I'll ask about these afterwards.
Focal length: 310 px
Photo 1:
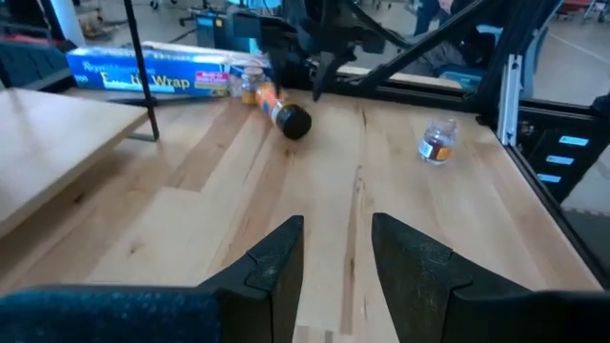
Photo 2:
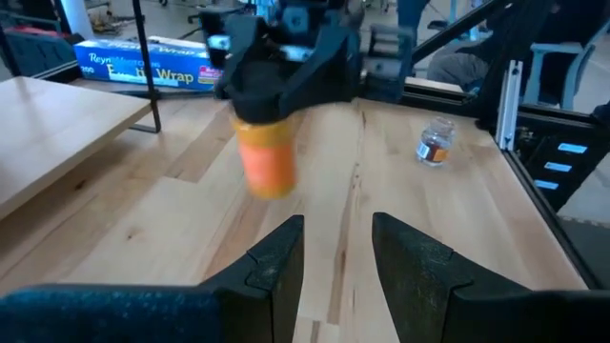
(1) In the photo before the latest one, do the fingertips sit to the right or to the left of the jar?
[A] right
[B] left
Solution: B
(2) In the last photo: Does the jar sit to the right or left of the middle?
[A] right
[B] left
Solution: A
